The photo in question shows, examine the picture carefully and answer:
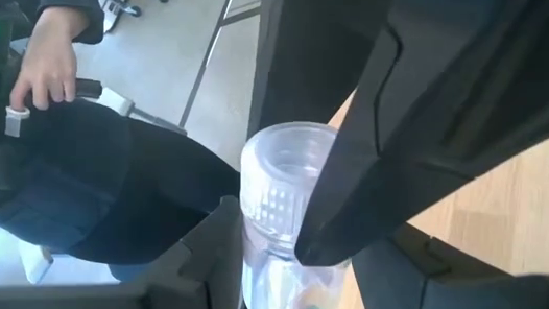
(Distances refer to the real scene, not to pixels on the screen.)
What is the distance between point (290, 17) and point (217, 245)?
0.195 ft

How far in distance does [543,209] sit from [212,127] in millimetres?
1840

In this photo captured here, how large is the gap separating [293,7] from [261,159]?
40mm

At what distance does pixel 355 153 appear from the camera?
0.061 meters

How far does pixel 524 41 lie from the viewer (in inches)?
1.73

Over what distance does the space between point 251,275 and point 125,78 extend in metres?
3.426

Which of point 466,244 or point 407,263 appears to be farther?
point 466,244

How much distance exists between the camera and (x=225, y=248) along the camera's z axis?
7.0 centimetres

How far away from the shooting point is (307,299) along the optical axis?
95 mm

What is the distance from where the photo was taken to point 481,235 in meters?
0.306

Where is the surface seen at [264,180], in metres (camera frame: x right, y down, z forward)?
(-0.002, 0.006, 0.081)

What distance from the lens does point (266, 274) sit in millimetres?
91

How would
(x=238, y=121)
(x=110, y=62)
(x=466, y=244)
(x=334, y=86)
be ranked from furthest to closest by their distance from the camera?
(x=110, y=62), (x=238, y=121), (x=466, y=244), (x=334, y=86)

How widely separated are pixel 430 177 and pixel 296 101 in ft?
0.151

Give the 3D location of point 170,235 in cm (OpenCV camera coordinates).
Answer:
(-24.8, 19.2, 79.2)

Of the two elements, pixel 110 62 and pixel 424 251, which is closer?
pixel 424 251

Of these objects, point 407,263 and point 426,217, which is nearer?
point 407,263

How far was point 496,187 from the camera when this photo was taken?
1.028 feet

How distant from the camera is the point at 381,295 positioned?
0.258ft

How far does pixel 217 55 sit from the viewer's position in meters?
2.293

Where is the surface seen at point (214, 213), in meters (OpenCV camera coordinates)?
(-0.016, 0.015, 0.087)

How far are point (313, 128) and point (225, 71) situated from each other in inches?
84.90

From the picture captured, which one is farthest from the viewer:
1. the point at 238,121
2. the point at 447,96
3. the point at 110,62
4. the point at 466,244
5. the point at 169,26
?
the point at 110,62
